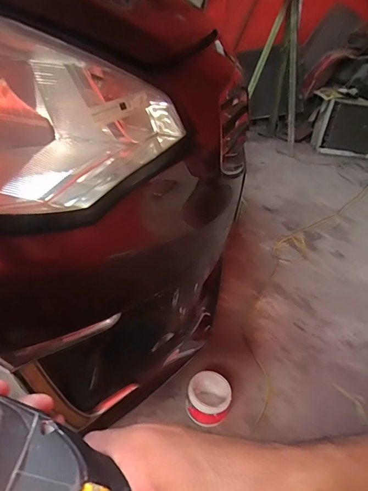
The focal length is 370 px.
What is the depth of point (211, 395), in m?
0.875
